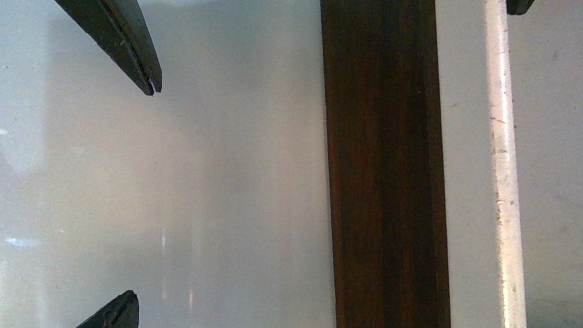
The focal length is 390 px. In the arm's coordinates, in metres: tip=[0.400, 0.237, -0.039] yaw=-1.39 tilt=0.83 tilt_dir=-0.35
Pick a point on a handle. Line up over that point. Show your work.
Handle: at (504, 223)
Spot straight below the gripper: (163, 292)
Error right in the image: about 0.012 m
Error up in the image: about 0.017 m
Image right, in the arm's axes = (cos(yaw), sin(yaw)) = (cos(-1.39), sin(-1.39)) = (0.180, -0.984)
Image up, in the arm's axes = (-sin(yaw), cos(yaw)) = (0.984, 0.180)
Move = error right * image right + error up * image up = 0.012 * (0.180, -0.984) + 0.017 * (0.984, 0.180) = (0.019, -0.009) m
Goal = tip + move = (0.400, 0.237) + (0.019, -0.009) = (0.419, 0.228) m
Distance to move = sqrt(0.019^2 + (-0.009)^2) = 0.021 m
Already lined up (within 0.02 m)? 0.021 >= 0.02, so no
